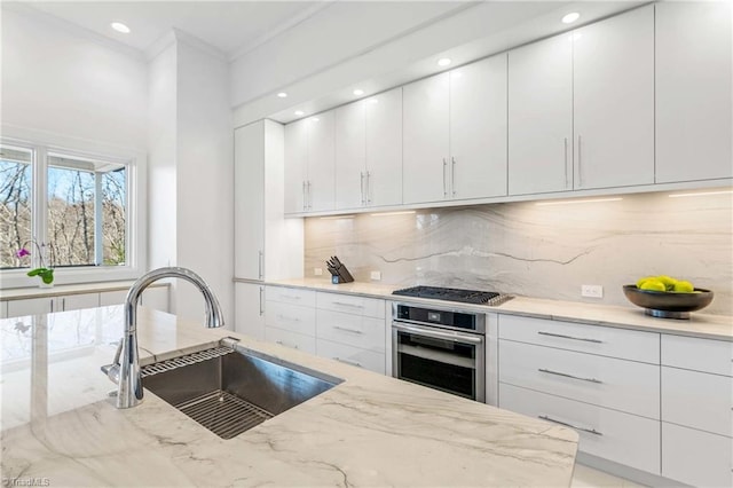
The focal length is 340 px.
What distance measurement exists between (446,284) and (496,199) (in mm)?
844

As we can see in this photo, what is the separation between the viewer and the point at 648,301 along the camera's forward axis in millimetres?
1721

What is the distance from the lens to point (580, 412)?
1.77 m

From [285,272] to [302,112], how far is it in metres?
1.60

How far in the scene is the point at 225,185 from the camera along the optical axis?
361 centimetres

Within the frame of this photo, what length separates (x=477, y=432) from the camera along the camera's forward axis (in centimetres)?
72

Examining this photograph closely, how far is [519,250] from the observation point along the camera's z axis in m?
2.43

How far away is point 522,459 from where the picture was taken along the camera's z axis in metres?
0.63

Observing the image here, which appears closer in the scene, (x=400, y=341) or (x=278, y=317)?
(x=400, y=341)

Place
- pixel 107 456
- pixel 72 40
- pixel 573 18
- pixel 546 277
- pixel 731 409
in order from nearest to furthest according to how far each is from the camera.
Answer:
pixel 107 456, pixel 731 409, pixel 573 18, pixel 546 277, pixel 72 40

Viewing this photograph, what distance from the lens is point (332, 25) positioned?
9.02ft

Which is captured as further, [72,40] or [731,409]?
[72,40]

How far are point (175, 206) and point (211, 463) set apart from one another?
10.1 ft

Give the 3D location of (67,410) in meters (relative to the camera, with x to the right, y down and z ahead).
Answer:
(-0.72, 0.40, 0.81)

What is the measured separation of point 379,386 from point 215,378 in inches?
28.2

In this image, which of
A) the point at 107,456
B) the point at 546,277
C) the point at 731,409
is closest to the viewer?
the point at 107,456

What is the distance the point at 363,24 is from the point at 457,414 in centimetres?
270

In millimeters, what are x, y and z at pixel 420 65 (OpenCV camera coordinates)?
(378, -1238, 2361)

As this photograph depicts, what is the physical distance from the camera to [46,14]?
9.69 feet

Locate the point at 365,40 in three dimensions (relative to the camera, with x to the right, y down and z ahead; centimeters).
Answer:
(0, -152, 253)

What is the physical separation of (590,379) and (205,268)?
327 centimetres

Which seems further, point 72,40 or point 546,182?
point 72,40

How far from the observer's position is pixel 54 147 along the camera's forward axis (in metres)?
3.06
